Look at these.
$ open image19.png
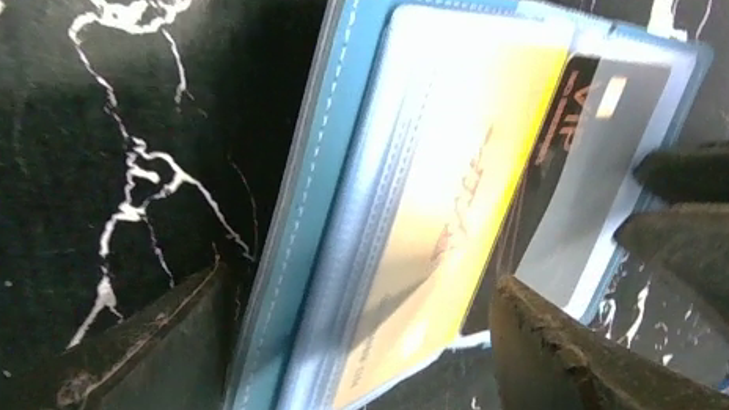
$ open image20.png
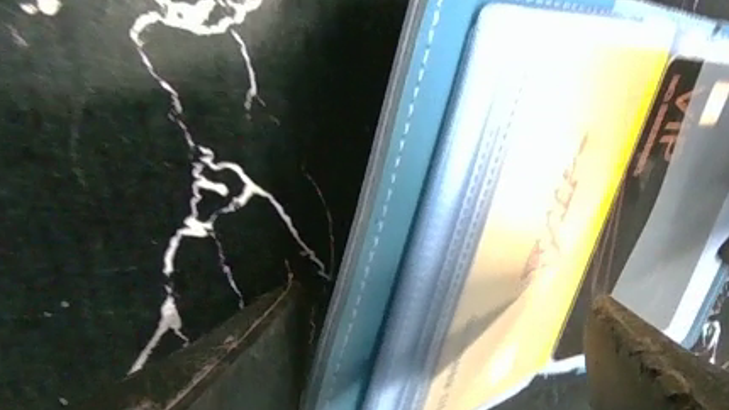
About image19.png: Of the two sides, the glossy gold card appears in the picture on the right.
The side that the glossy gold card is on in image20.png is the right.
